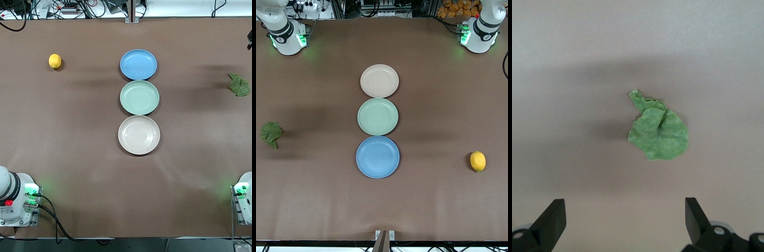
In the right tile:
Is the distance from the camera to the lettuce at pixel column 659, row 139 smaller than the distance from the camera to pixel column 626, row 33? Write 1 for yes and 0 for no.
0

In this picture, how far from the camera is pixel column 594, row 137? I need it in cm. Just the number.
39.6

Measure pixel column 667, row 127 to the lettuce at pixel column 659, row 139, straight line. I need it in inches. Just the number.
1.0

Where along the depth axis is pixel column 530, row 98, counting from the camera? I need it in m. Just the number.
0.383

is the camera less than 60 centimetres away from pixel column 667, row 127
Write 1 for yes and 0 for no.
1

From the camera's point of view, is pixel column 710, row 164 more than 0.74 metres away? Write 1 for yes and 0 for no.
0

